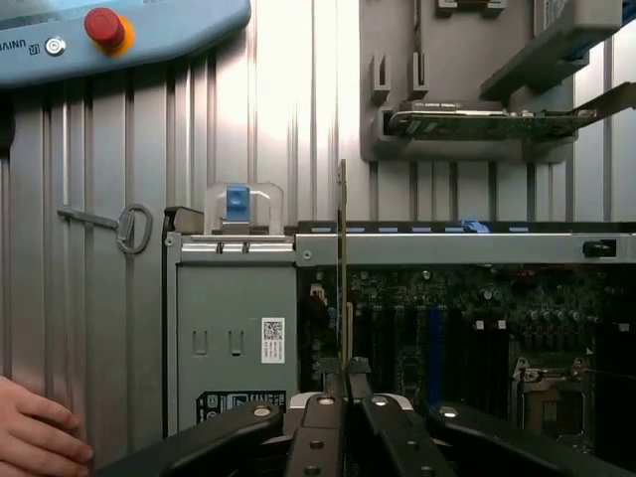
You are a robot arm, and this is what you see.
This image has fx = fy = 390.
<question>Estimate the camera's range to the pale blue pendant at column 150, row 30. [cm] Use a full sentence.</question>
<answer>The camera sees the pale blue pendant at column 150, row 30 at a depth of 34.0 centimetres.</answer>
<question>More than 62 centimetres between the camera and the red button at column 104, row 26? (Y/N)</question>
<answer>N.</answer>
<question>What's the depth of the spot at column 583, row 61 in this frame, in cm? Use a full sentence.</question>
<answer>In camera coordinates, the spot at column 583, row 61 has a depth of 34.8 centimetres.</answer>
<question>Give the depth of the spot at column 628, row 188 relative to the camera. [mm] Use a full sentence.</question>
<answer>The camera is separated from the spot at column 628, row 188 by 391 millimetres.</answer>
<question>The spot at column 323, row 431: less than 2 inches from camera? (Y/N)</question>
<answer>N.</answer>
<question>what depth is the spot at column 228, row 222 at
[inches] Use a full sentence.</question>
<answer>In camera coordinates, the spot at column 228, row 222 has a depth of 8.7 inches.</answer>
